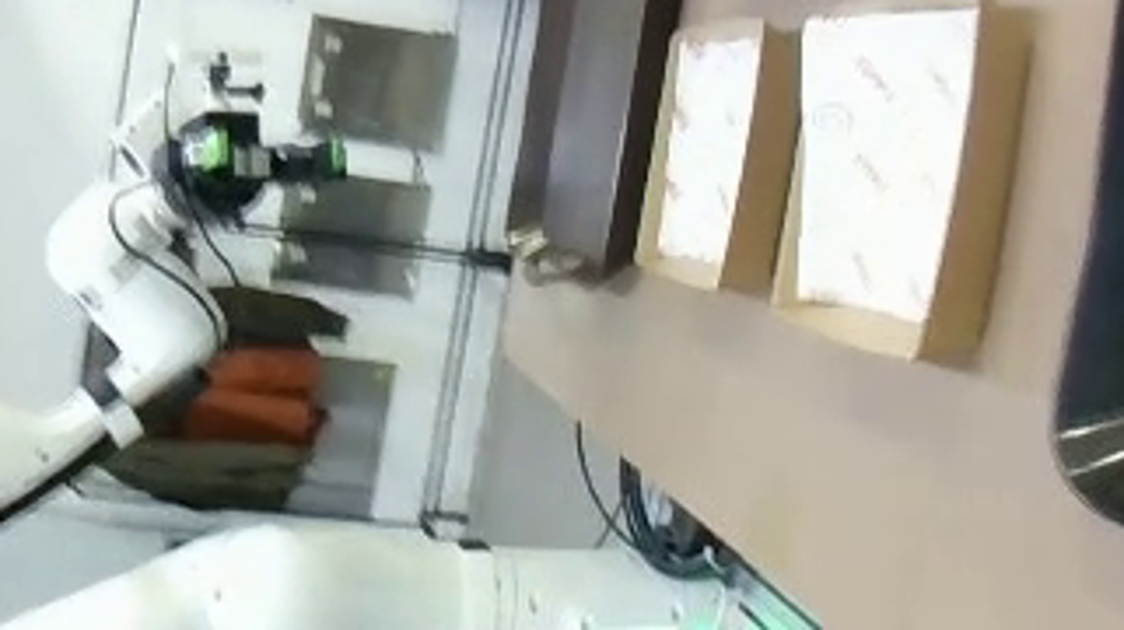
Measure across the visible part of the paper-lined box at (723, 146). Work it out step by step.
True span ≈ 14.4 cm
Edges: (702, 284), (743, 21)
Span in pixels = √((743 - 702)² + (284 - 21)²) = 266 px
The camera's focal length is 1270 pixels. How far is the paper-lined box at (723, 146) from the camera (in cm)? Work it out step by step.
Depth = focal length · true span / span in pixels = 1270 · 14.4 / 266 = 68.8 cm
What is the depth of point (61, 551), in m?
4.356
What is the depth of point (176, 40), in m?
4.249
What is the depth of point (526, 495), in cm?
385.2
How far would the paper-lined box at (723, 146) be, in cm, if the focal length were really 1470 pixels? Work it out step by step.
Depth = focal length · true span / span in pixels = 1470 · 14.4 / 266 = 79.6 cm
